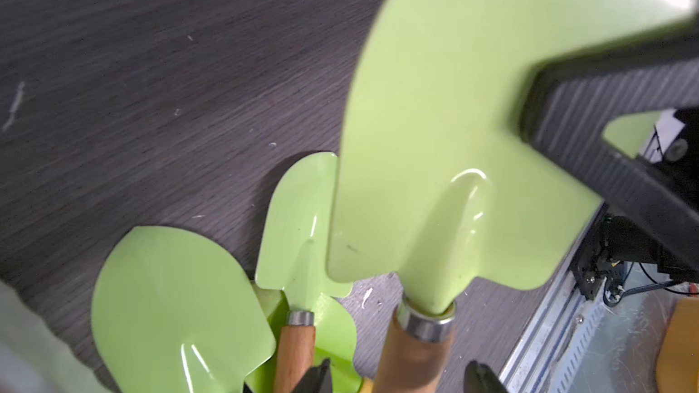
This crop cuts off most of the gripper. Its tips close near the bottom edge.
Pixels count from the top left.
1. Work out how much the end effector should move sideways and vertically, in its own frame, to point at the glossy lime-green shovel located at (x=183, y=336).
4.4 inches left, 1.6 inches down.
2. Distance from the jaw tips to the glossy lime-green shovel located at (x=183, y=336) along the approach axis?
Approx. 2.1 inches.
